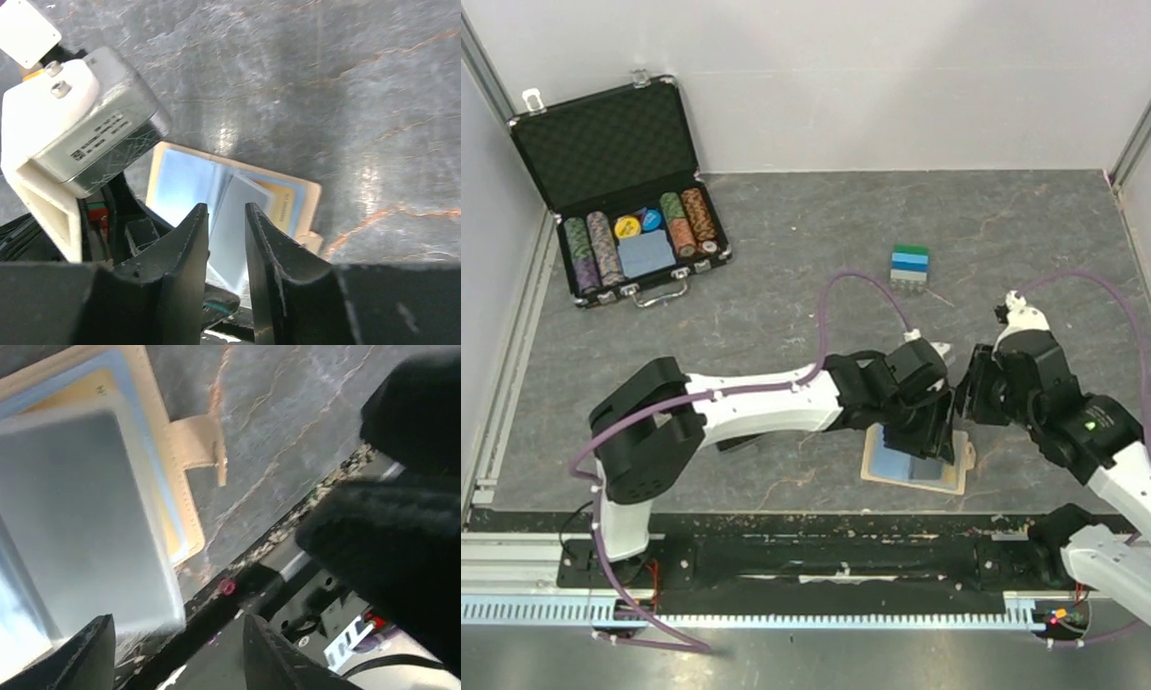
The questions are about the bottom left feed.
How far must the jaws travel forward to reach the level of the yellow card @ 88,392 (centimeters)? I'd say 7.3 cm.
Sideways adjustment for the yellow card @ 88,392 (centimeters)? Looks like 3.2 cm left.
